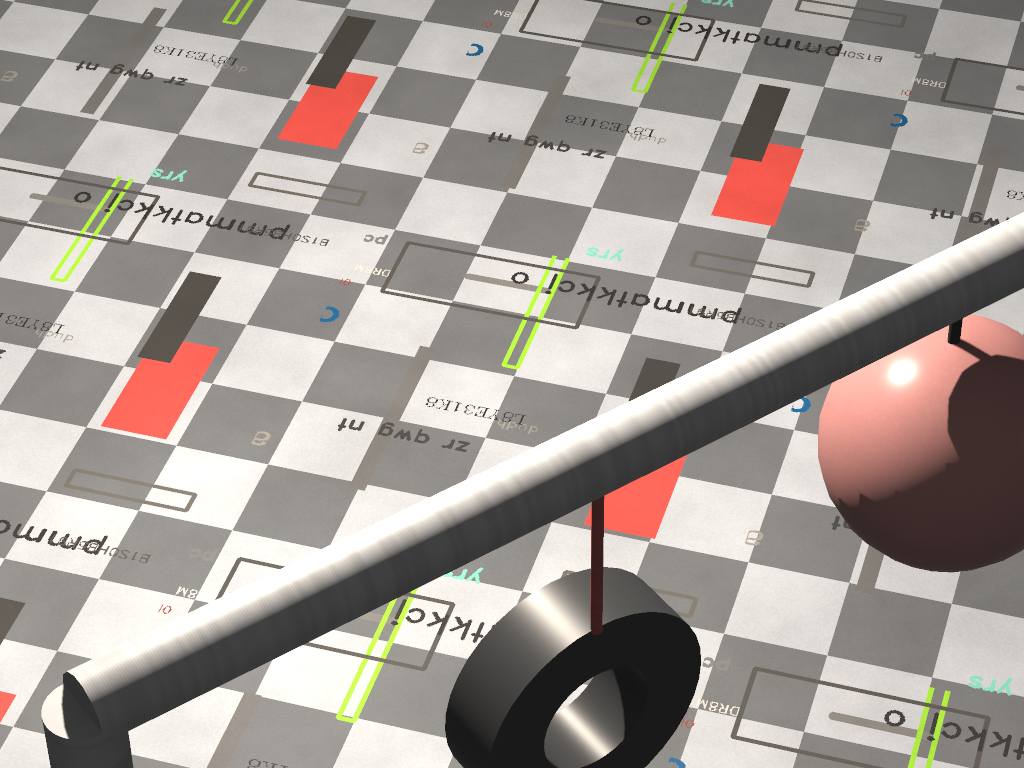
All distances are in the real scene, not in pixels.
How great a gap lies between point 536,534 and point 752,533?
0.239 ft

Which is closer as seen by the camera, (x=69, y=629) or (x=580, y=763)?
(x=580, y=763)

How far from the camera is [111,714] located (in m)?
0.59

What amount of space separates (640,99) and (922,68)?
117 mm

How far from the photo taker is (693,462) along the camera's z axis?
3.261 ft

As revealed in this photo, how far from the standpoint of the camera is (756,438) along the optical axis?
1.00 m

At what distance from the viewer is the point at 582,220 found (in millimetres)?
1097

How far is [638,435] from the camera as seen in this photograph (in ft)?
2.14

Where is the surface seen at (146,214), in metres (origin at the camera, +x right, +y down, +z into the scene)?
(-0.140, -0.065, 1.103)

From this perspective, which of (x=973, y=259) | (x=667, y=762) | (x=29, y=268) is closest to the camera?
(x=973, y=259)

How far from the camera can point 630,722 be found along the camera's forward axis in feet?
2.39

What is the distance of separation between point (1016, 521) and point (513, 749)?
5.41 inches

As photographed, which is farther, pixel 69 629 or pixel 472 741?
pixel 69 629

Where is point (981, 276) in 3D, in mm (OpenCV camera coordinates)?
(114, -26, 697)

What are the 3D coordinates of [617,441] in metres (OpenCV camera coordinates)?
(0.024, 0.013, 0.651)

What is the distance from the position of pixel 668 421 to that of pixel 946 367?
0.09 meters

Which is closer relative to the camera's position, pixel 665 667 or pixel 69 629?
pixel 665 667

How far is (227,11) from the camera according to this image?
1.21 m

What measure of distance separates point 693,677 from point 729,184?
41.2 cm

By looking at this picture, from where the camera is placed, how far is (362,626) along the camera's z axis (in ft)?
3.07

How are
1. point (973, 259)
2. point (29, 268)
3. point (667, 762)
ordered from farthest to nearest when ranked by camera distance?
point (29, 268) → point (667, 762) → point (973, 259)

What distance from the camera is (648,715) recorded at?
72.9 cm
